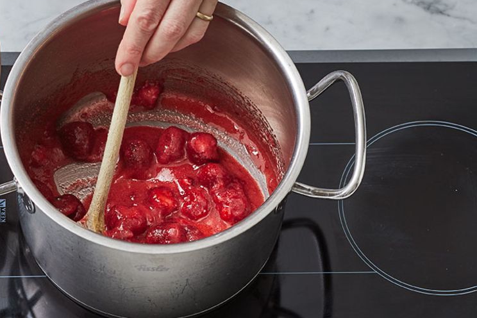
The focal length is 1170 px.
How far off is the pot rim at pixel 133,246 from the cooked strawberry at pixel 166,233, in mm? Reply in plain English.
Straight-line distance, the cooked strawberry at pixel 166,233 to the pot rim at pixel 133,246: 115 mm.
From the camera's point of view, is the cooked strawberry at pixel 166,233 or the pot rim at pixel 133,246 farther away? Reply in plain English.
Of the pot rim at pixel 133,246 and the cooked strawberry at pixel 166,233, the camera is farther from the cooked strawberry.
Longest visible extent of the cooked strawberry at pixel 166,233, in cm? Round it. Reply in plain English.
The estimate for the length of the cooked strawberry at pixel 166,233 is 3 cm.
